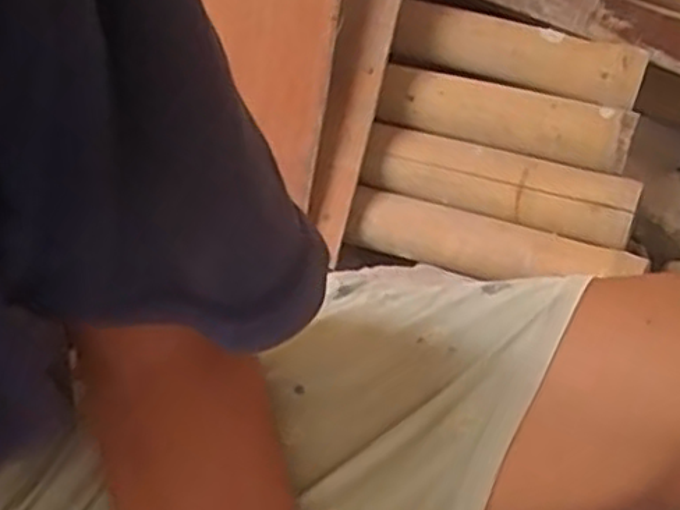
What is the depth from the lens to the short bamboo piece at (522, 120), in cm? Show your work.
Edges: (381, 92), (629, 145)
True size parallel to the image plane ≈ 27.8 cm
Size in the image = √((629 − 381)² + (145 − 92)²) = 254 px
Focal length ≈ 830 px
Distance from the camera = focal length × true size / size in the image = 830 × 27.8 / 254 = 90.8 cm
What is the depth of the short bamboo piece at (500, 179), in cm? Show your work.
Edges: (365, 153), (634, 216)
True size parallel to the image plane ≈ 29.7 cm
Size in the image = √((634 − 365)² + (216 − 153)²) = 276 px
Distance from the camera = focal length × true size / size in the image = 830 × 29.7 / 276 = 89.3 cm
